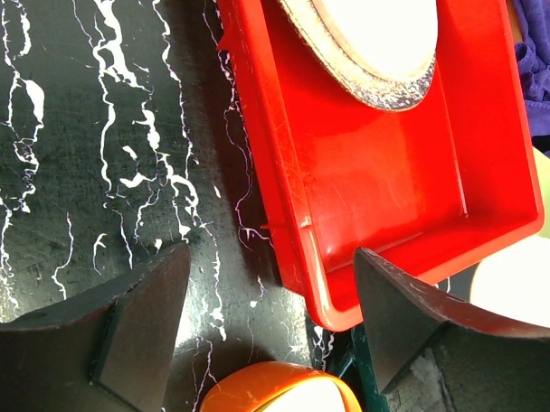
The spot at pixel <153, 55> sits 26.3 centimetres from the camera.
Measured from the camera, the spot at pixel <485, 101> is 37.0 centimetres away.
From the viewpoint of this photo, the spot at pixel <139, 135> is 25.5 centimetres away.
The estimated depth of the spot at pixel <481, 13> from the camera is 35.6 centimetres.
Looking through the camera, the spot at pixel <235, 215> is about 28.5 centimetres away.
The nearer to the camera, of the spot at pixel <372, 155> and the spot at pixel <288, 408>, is the spot at pixel <288, 408>.
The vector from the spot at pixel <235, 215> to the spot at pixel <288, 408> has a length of 14.3 centimetres.
